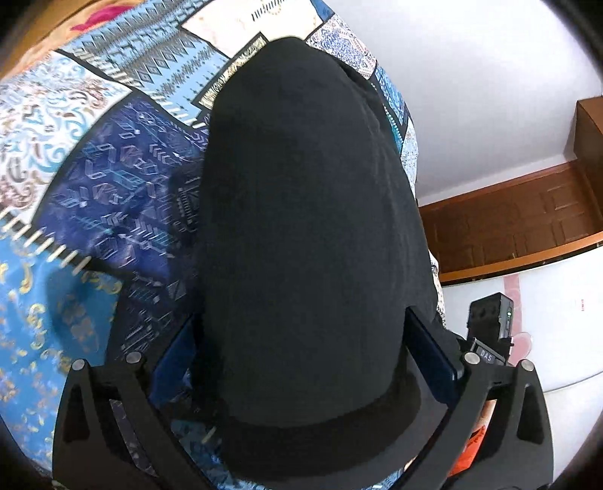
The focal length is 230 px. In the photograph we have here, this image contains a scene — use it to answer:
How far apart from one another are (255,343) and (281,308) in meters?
0.017

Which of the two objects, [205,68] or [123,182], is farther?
[205,68]

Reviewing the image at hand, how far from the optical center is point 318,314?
0.083 metres

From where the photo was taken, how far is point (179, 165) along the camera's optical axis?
0.139m

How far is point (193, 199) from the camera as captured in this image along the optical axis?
13.4cm

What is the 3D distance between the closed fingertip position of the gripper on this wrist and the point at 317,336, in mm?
50

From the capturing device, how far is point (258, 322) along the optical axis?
0.082 meters

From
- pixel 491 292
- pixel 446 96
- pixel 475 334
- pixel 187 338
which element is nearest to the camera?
pixel 187 338

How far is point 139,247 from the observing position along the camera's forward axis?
0.110m

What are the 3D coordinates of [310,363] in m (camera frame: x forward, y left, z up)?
(0.079, -0.003, -0.045)

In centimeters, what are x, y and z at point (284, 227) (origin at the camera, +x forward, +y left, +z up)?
(8.9, 0.7, 0.6)

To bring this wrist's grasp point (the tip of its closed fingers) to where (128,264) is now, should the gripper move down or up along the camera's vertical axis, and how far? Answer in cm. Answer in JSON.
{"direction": "up", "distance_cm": 2.3}

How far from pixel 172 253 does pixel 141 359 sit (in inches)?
2.85

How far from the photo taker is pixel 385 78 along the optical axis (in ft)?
1.524

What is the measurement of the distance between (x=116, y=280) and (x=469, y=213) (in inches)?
91.20

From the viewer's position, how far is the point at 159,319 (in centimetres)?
11.0

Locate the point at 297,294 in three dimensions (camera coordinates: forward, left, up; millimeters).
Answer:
(84, 2, -19)

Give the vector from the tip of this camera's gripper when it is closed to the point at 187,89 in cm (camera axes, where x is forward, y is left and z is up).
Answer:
(4.0, 11.3, 18.6)

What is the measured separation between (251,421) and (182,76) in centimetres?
27.8

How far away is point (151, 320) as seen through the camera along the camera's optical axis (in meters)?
0.107

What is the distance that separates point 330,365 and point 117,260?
0.124 m

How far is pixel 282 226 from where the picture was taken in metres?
0.089

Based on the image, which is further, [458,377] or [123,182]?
[123,182]

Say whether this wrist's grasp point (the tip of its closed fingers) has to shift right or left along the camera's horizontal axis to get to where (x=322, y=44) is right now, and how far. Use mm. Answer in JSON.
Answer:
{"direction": "right", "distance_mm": 41}

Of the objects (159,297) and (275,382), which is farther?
(159,297)

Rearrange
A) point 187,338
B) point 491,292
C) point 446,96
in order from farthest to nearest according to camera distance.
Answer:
point 446,96 → point 491,292 → point 187,338

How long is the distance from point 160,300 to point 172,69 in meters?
0.216
